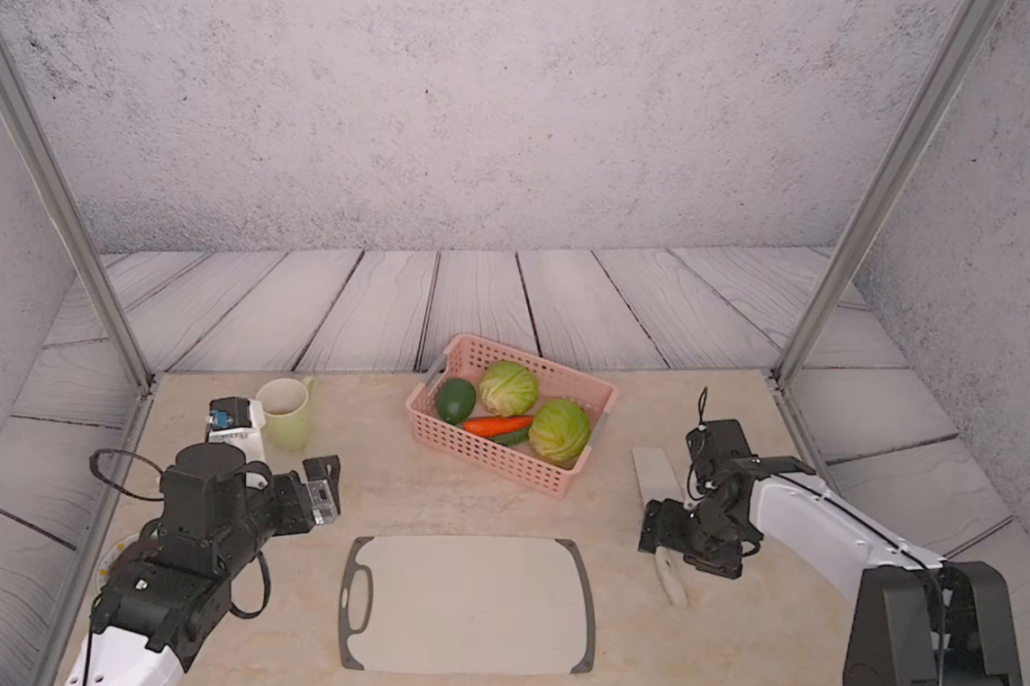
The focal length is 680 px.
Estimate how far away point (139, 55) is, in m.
0.862
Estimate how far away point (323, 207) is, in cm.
102.2
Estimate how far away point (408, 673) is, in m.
0.880
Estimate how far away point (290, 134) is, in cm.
94.2
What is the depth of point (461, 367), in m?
1.222
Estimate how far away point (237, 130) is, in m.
0.938
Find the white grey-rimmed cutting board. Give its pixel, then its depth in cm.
(483, 604), 95.2 cm
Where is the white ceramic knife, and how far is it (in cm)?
(657, 482), 108.2 cm
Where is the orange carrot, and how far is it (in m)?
(482, 428), 1.128 m
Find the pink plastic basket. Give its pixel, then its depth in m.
(463, 357), 1.216 m
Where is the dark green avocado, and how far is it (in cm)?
(454, 401), 114.9 cm
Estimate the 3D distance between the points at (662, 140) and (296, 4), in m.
0.515
